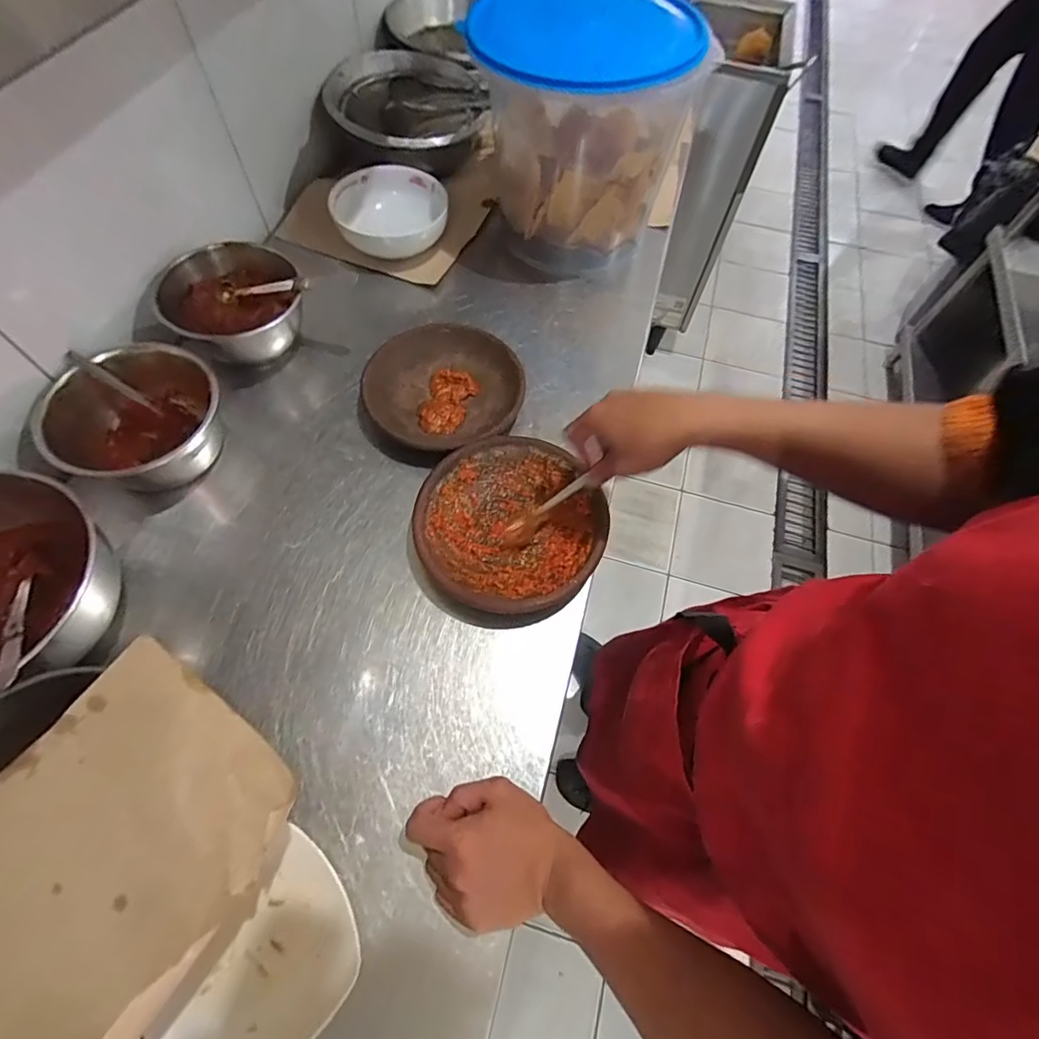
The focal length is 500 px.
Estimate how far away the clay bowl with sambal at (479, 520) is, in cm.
55.2
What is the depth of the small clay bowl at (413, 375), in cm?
63.5
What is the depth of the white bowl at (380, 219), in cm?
76.2
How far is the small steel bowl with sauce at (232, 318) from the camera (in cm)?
63.5
